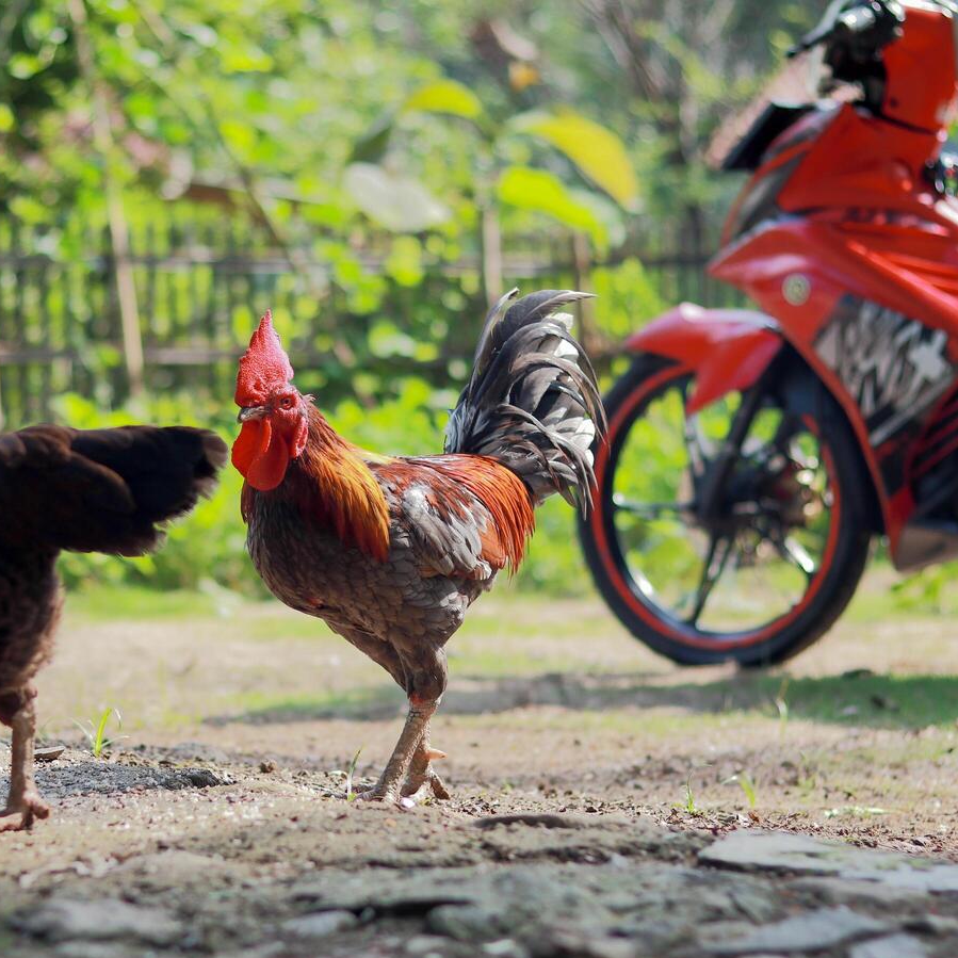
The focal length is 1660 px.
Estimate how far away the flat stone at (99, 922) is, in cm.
288.3
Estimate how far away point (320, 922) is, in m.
2.90
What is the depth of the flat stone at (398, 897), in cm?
296.7
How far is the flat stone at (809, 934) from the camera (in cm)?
281.2
